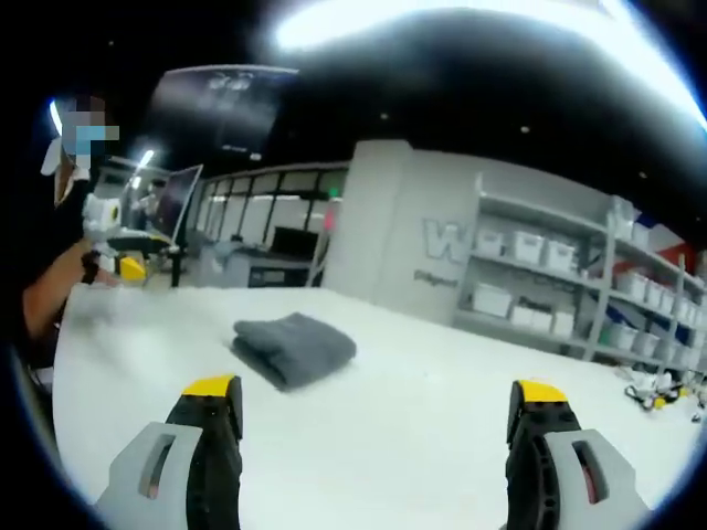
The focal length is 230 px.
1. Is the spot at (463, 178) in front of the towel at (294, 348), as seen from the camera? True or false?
false
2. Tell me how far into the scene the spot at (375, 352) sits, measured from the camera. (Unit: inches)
21.2
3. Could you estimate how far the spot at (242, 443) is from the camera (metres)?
0.171
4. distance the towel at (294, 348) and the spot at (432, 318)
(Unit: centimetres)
250.1
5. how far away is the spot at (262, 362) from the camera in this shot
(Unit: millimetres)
356
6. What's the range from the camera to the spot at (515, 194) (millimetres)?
2325
